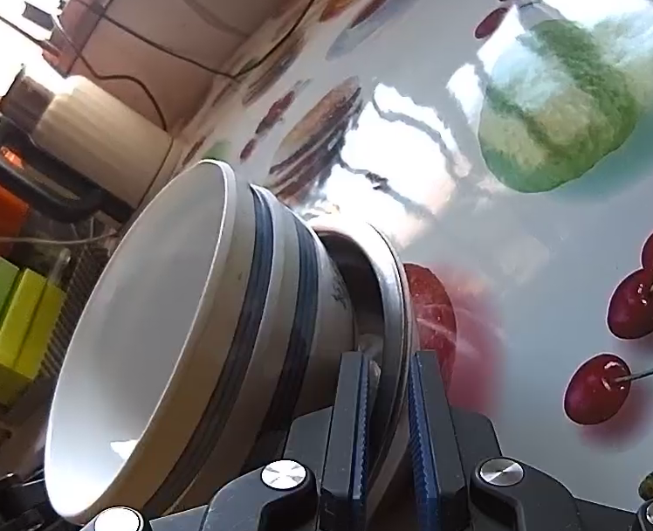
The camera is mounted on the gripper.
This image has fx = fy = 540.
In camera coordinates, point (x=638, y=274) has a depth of twelve centimetres.
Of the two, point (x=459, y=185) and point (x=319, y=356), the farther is point (x=459, y=185).
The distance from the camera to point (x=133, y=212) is sixty-three centimetres.
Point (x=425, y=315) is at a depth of eighteen centimetres.
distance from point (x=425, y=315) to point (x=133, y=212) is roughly fifty-three centimetres
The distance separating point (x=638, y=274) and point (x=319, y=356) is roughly eight centimetres.
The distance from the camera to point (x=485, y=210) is eighteen centimetres.
